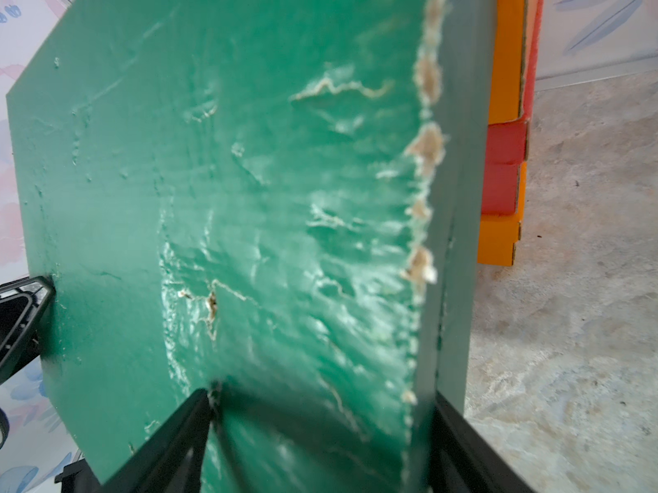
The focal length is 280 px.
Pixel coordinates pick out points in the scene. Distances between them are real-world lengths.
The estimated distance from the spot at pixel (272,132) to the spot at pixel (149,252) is 7.9 cm.
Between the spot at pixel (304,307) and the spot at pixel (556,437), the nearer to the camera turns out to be the spot at pixel (304,307).
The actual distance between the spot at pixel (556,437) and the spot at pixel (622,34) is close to 48.3 cm.
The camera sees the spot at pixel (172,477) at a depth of 7.1 cm.
